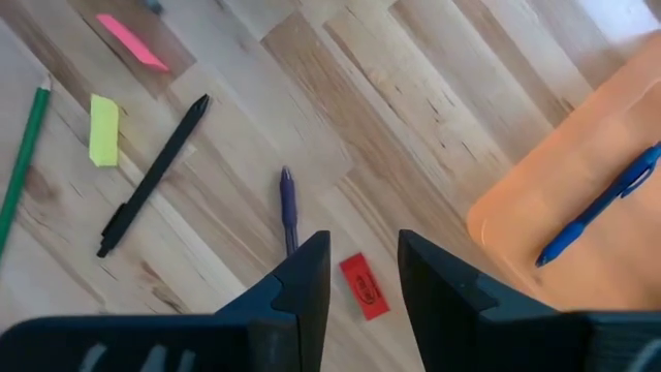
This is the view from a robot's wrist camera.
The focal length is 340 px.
gripper advance to level with the purple pen at (290, 211) (m) = 0.134
gripper advance to level with the black pen at (156, 176) (m) = 0.140
gripper advance to level with the red eraser at (364, 286) (m) = 0.120
gripper advance to level with the blue pen at (592, 214) (m) = 0.144
gripper advance to level with the green pencil (m) = 0.138
gripper advance to level with the yellow eraser at (104, 128) (m) = 0.141
the pink eraser at (132, 42) forward separation from the jaw tips along the gripper's axis (m) = 0.154
